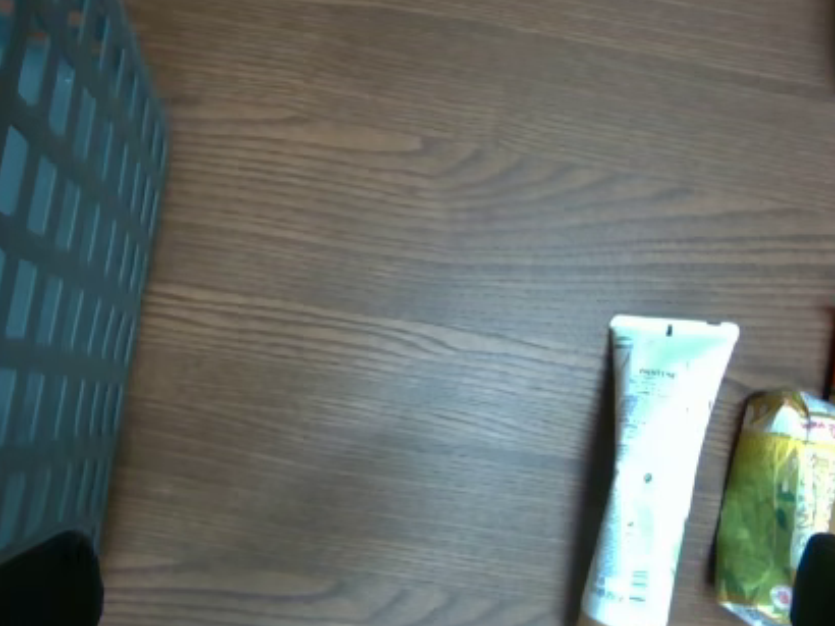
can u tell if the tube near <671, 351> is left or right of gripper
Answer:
Right
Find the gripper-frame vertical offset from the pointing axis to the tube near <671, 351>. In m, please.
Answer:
0.111m down
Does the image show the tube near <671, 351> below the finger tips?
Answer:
No
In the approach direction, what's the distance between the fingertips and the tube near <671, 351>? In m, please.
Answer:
0.282m
